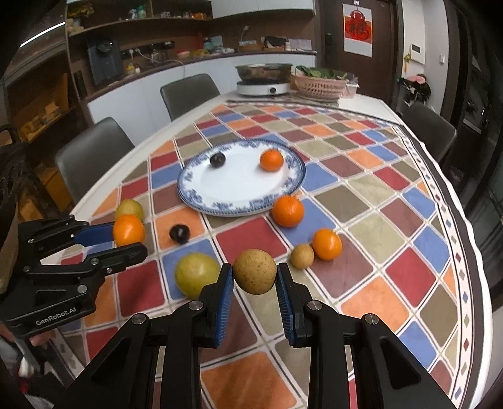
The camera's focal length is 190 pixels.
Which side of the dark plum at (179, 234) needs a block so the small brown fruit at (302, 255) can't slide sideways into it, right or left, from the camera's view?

right

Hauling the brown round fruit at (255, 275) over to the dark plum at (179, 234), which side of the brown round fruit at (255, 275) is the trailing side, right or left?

right

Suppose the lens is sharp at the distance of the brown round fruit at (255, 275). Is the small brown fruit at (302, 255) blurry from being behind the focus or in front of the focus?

behind the focus

